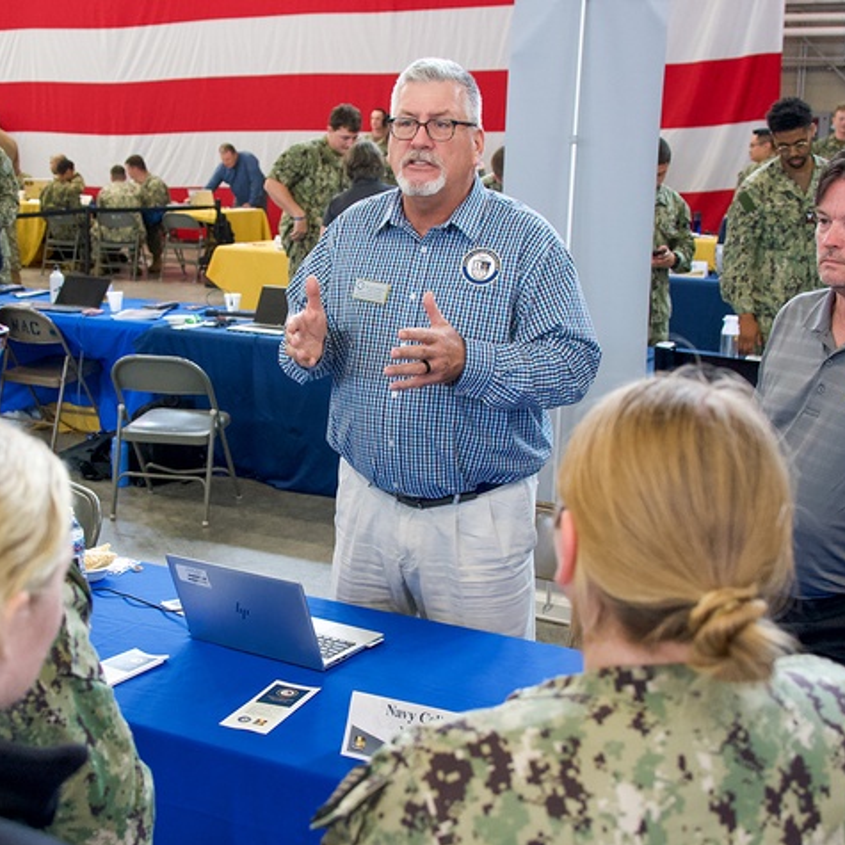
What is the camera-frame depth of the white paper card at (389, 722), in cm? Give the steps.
Edge pixels: (351, 696), (453, 716)
Real size across the line of sight ~ 15.4 cm
Apparent size = sqrt((453 - 351)**2 + (716 - 696)**2) = 104 px
Focal length ~ 1240 px
Depth = focal length * real size / apparent size = 1240 * 15.4 / 104 = 183.6 cm
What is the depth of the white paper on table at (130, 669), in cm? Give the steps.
Edge pixels: (105, 682), (166, 655)
Real size across the line of sight ~ 11.3 cm
Apparent size = sqrt((166 - 105)**2 + (682 - 655)**2) = 67 px
Depth = focal length * real size / apparent size = 1240 * 11.3 / 67 = 209.1 cm
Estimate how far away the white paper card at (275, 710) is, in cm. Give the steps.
Edge pixels: (219, 724), (319, 689)
Real size across the line of sight ~ 16.7 cm
Apparent size = sqrt((319 - 219)**2 + (724 - 689)**2) = 106 px
Depth = focal length * real size / apparent size = 1240 * 16.7 / 106 = 195.4 cm
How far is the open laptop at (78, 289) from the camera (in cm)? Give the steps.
Edge pixels: (57, 290), (106, 294)
Real size across the line of sight ~ 25.3 cm
Apparent size = sqrt((106 - 57)**2 + (294 - 290)**2) = 49 px
Depth = focal length * real size / apparent size = 1240 * 25.3 / 49 = 640.2 cm
